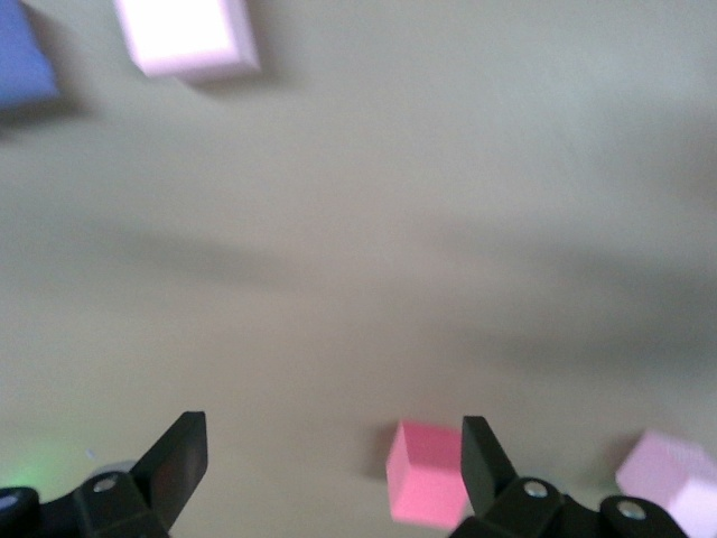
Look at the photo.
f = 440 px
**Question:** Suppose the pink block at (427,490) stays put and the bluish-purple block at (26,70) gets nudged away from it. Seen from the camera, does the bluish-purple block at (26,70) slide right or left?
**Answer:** Left.

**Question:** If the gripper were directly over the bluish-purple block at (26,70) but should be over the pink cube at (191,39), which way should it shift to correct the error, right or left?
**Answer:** Right.

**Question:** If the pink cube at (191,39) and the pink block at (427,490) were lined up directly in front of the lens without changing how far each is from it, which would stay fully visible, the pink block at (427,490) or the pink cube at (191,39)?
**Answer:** The pink cube.

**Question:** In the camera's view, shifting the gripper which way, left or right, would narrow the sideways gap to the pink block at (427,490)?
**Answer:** Right.

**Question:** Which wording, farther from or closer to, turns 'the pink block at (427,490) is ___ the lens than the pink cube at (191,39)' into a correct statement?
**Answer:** Farther from.

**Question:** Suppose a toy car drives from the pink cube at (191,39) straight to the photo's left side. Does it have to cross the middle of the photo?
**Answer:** No.

